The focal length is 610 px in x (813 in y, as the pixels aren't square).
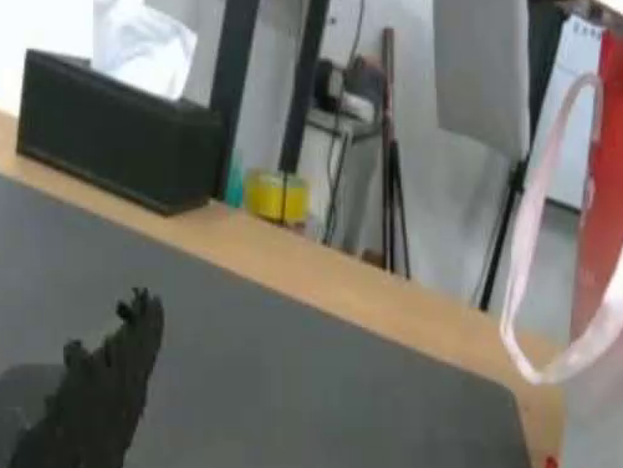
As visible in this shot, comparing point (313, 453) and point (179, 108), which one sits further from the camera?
point (179, 108)

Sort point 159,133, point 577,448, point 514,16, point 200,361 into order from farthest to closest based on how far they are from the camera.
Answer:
point 514,16 > point 159,133 > point 200,361 > point 577,448

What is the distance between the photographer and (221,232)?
74.3cm

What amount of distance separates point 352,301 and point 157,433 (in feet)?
1.09

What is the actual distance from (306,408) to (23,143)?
1.816 ft

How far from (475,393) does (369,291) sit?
0.596 ft

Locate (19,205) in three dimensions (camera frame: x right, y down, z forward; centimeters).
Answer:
(-27.3, -1.8, 59.6)

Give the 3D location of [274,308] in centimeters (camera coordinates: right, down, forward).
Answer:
(-3.5, 5.6, 59.2)

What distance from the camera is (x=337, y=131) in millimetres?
2373

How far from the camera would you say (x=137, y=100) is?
2.510 ft

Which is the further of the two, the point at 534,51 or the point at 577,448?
the point at 534,51

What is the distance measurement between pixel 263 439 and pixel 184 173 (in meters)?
0.43

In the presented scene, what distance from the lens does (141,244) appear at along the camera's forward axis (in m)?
0.63

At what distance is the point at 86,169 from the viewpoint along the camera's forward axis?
803mm

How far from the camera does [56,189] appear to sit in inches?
27.69

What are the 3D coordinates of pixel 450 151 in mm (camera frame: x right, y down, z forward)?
(680, -295, 2920)

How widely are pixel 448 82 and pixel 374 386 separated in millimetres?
1590

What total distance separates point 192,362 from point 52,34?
0.61 meters

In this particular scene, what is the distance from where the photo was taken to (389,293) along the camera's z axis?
74.9 cm

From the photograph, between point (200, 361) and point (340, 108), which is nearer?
point (200, 361)

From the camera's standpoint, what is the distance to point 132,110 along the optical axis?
764 mm

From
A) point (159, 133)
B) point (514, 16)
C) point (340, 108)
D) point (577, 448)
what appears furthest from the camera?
point (340, 108)

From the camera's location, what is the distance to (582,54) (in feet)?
8.29
